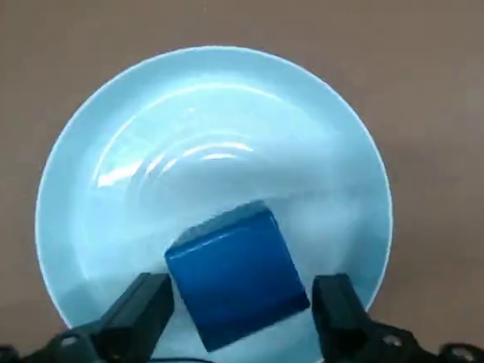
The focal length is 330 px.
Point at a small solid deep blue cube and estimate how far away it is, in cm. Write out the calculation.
Position in the image: (232, 268)
Opposite edges: (183, 298), (287, 250)
Span in the image = √((287 - 183)² + (298 - 250)²) = 115 px
Real span ≈ 4.9 cm
Depth = focal length × real span / span in the image = 330 × 4.9 / 115 = 14.1 cm
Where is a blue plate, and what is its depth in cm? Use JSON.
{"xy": [198, 133], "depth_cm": 18.7}
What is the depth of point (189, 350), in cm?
18.5
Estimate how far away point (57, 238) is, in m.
0.17
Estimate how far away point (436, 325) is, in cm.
20.8
